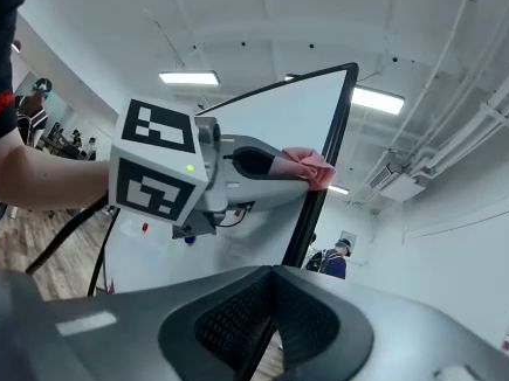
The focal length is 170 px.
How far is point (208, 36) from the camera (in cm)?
265.9
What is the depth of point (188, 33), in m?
2.663
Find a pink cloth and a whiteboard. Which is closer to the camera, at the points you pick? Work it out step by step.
Pink cloth: at (305, 164), depth: about 20.6 cm
Whiteboard: at (300, 112), depth: about 33.8 cm
Compare the depths: 20.6 < 33.8
Closer: pink cloth
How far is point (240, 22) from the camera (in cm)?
227.1
